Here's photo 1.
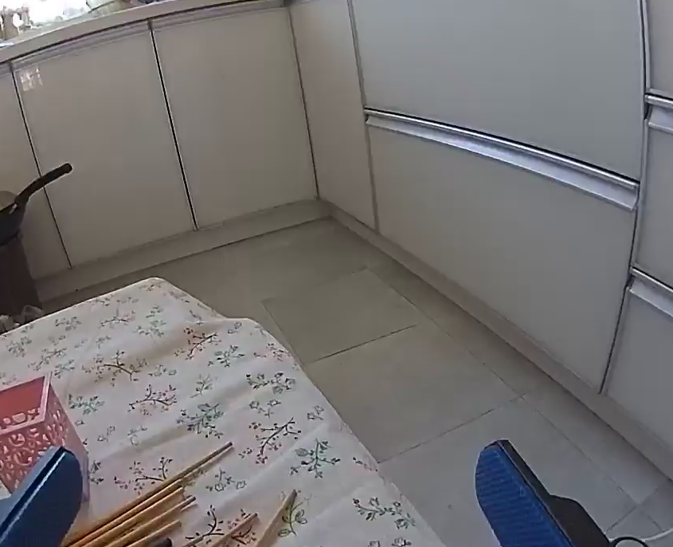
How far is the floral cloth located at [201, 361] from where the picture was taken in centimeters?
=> 53.9 cm
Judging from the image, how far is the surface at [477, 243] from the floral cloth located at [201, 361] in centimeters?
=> 55.5 cm
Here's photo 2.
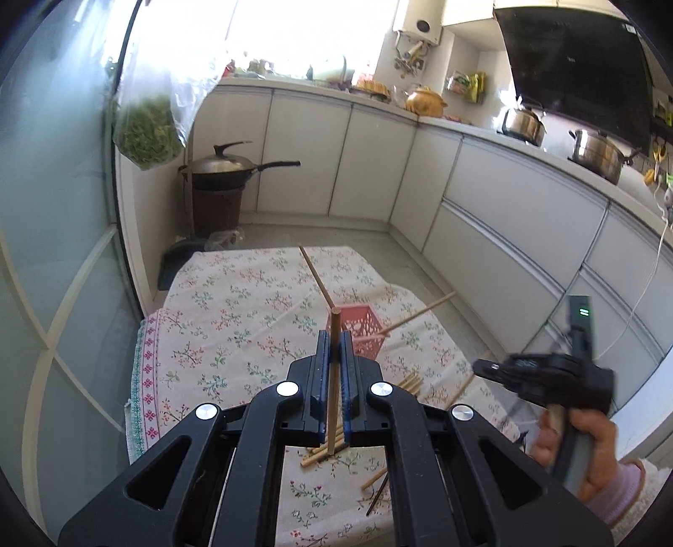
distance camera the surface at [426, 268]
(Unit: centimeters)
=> 128.7 cm
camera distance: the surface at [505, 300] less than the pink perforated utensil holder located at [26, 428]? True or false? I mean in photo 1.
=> false
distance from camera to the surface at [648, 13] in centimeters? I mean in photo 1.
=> 40.6 cm
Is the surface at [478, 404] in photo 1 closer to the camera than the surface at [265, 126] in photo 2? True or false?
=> true
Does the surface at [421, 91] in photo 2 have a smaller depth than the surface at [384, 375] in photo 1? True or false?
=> false
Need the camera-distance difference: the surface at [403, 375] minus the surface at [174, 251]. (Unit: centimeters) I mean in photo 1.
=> -55.9 cm
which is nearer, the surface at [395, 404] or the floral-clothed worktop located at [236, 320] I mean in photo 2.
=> the surface at [395, 404]
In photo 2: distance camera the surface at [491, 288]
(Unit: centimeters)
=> 87.5 cm
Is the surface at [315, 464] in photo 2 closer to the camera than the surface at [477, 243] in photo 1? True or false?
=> true
